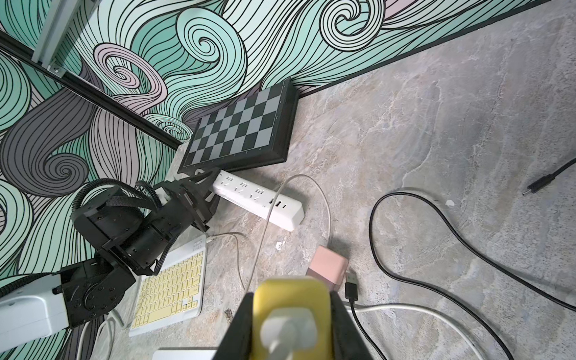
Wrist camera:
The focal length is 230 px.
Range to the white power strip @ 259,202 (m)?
0.398

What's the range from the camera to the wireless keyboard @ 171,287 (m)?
0.507

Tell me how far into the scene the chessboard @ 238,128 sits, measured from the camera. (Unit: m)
0.539

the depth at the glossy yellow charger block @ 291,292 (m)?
0.077

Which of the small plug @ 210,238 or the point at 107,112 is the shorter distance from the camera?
small plug @ 210,238

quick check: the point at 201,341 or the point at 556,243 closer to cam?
point at 556,243

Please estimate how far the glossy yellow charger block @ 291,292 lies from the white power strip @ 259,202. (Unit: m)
0.325

